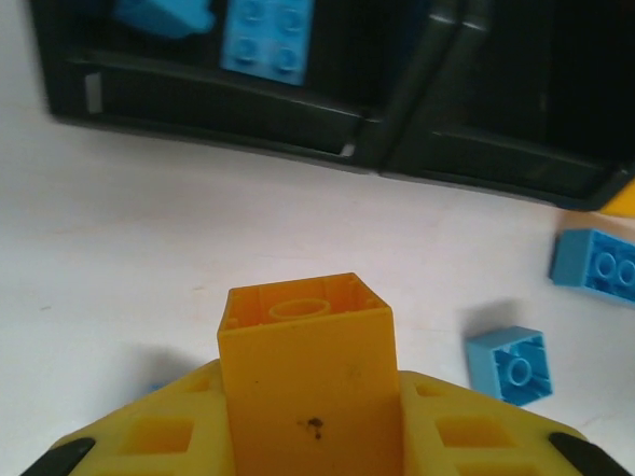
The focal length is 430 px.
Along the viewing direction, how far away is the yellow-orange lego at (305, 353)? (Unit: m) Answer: 0.075 m.
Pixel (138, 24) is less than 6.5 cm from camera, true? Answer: No.
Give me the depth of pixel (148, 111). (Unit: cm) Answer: That's 14.3 cm.
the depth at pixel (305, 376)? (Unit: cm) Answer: About 7.6 cm from the camera.
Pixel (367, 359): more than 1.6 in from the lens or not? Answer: Yes.
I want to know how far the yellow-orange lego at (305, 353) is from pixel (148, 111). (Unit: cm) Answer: Just about 10.8 cm.
